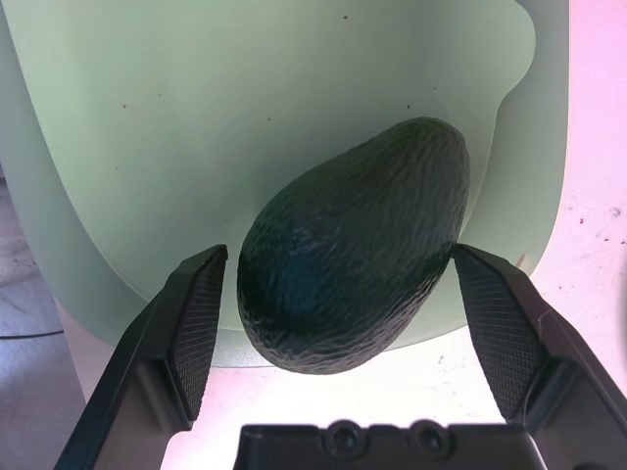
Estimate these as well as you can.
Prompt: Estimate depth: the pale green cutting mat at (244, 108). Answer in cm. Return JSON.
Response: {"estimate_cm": 13.6}

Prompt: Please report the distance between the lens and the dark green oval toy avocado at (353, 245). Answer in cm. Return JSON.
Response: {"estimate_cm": 10.1}

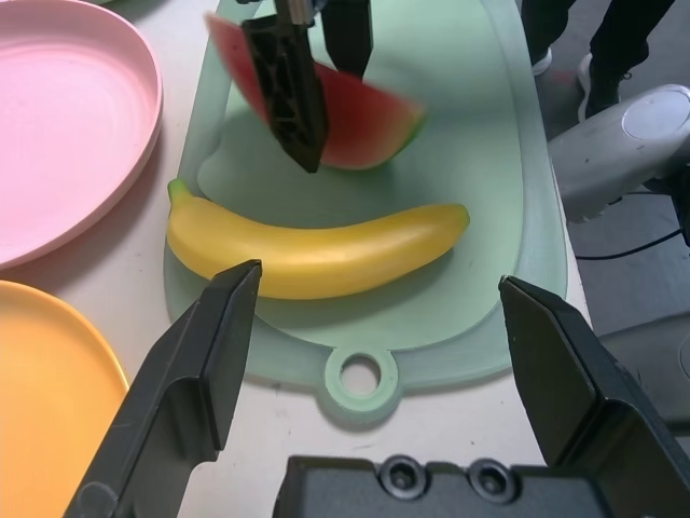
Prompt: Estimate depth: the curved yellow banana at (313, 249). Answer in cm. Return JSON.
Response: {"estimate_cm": 18.8}

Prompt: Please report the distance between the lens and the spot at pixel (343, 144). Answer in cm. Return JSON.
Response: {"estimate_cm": 20.7}

